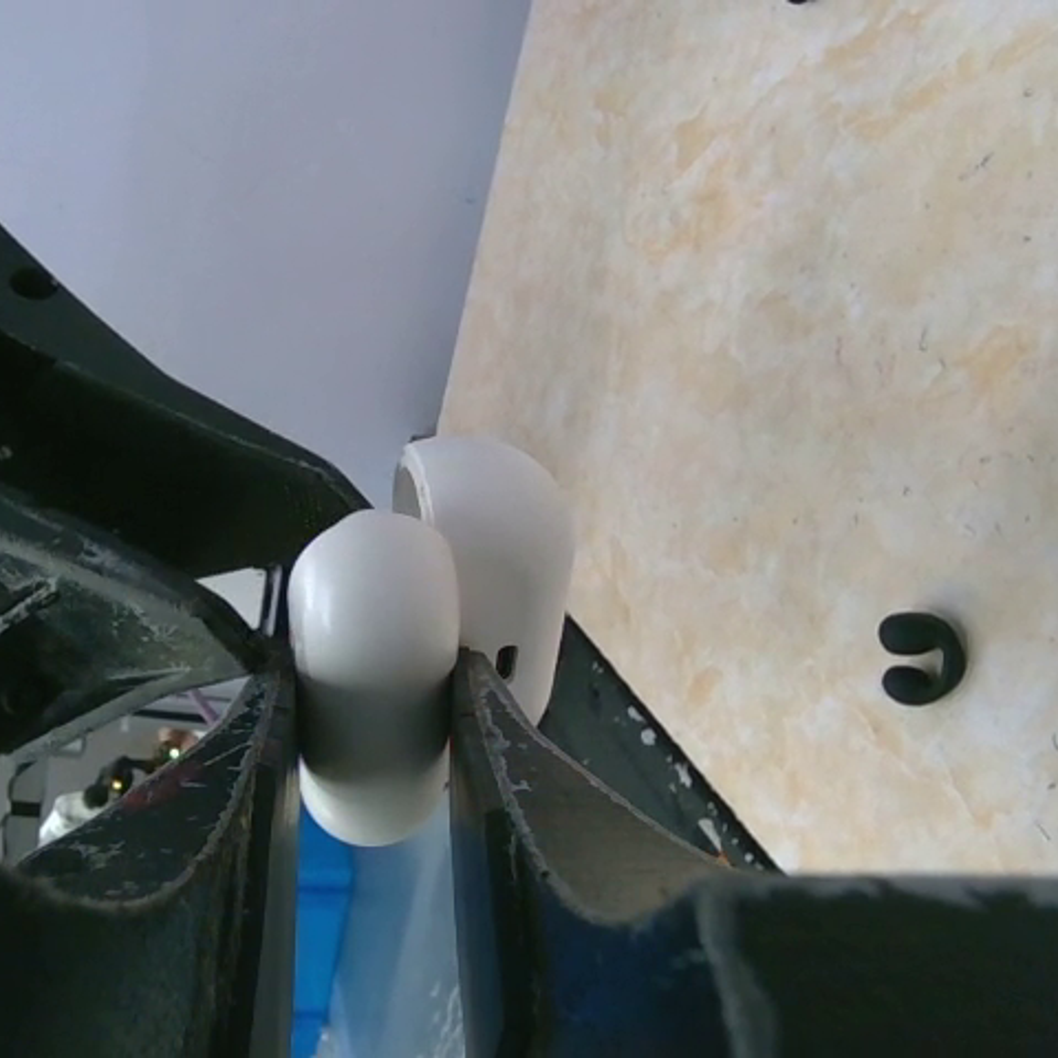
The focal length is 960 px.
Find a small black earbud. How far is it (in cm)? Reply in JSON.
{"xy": [913, 633], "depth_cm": 26.8}
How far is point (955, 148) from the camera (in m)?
0.288
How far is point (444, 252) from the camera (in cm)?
81.4
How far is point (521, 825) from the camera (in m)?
0.085
